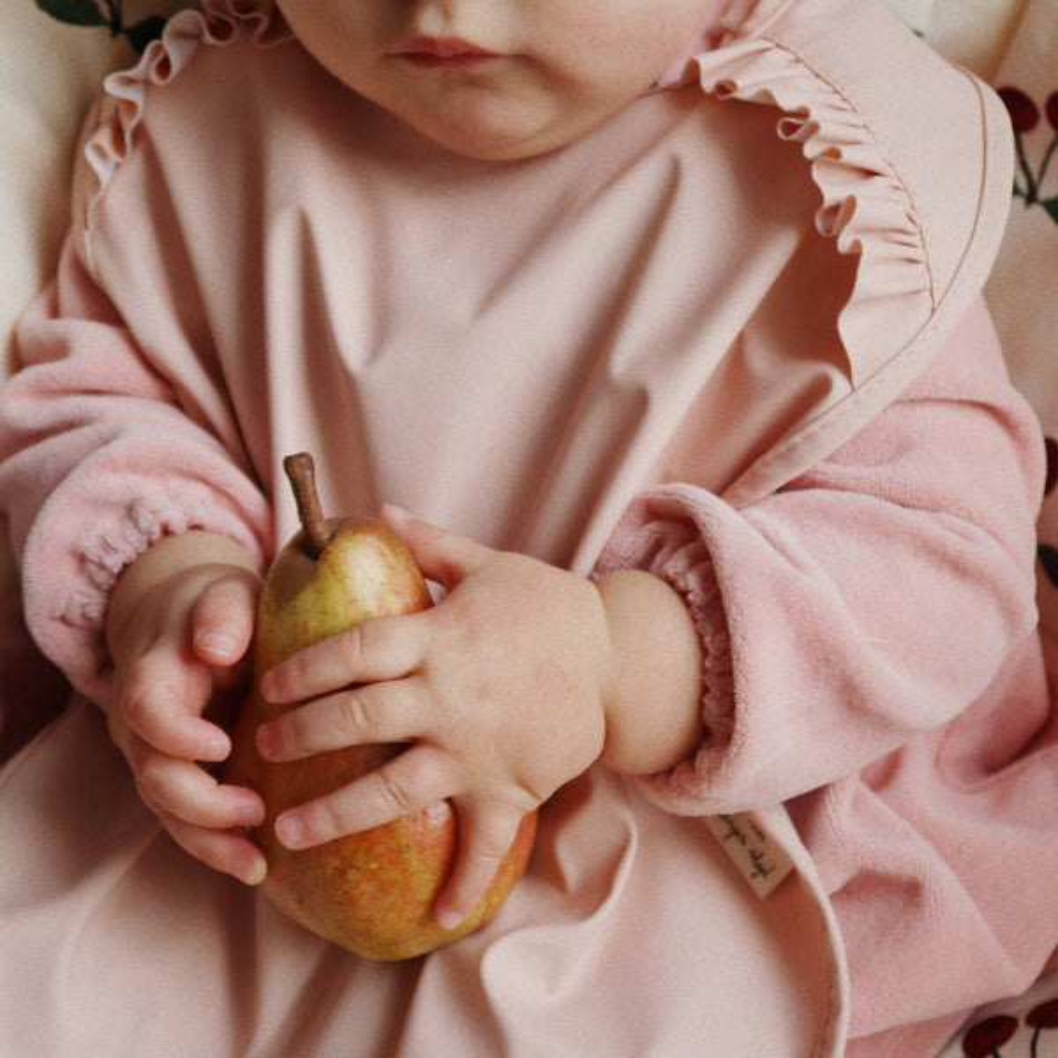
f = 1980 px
* **the pear seen at (394, 852) measured width:** 0.070 m.
* **est. distance the pear seen at (394, 852) to the fabric label tag seen at (752, 852):** 0.104 m.
* **real length of the pear seen at (394, 852):** 0.116 m.
